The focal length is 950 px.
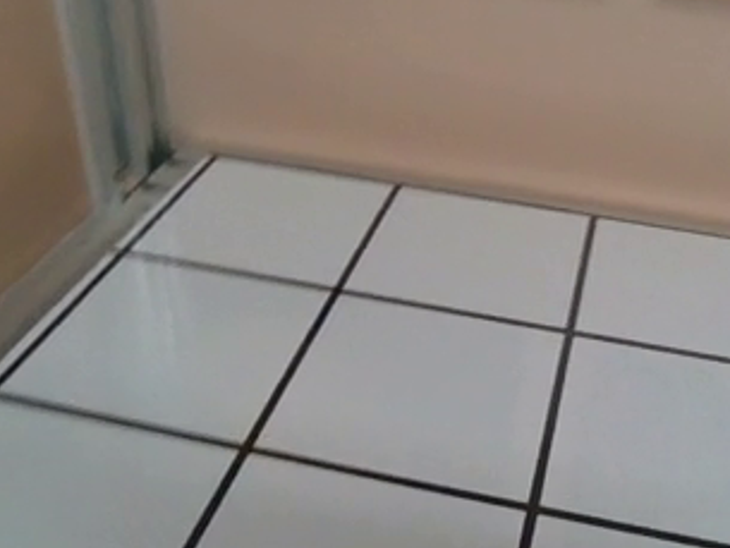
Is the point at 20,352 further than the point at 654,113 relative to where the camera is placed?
No

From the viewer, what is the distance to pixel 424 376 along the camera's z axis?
0.360 metres

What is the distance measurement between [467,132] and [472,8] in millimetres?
66

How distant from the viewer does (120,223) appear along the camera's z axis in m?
0.465

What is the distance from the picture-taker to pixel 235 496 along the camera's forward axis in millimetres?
309

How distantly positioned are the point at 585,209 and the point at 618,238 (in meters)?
0.051

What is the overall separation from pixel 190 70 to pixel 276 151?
6.4 cm

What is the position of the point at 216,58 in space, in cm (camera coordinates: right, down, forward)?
(-8.0, -11.7, 53.3)

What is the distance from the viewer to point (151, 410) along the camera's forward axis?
13.57 inches

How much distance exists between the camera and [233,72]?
53.4cm

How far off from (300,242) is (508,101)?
139 millimetres

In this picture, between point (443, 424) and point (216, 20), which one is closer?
point (443, 424)

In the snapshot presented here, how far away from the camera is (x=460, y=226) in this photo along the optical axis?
45.4 cm

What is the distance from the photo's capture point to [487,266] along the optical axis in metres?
0.424

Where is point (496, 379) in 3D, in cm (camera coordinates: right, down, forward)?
(5.1, 4.0, 35.8)

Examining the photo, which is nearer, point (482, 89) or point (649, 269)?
point (649, 269)

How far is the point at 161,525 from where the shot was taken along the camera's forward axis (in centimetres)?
29.9

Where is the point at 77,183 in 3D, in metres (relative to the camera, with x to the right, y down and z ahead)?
(-0.153, -0.048, 0.525)

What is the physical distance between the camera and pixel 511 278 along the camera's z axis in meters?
0.416

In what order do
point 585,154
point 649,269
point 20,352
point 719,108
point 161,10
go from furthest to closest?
point 161,10, point 585,154, point 719,108, point 649,269, point 20,352

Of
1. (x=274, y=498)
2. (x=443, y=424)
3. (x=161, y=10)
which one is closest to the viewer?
(x=274, y=498)

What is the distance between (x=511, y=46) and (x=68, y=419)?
11.01 inches

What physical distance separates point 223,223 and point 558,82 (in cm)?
18.2
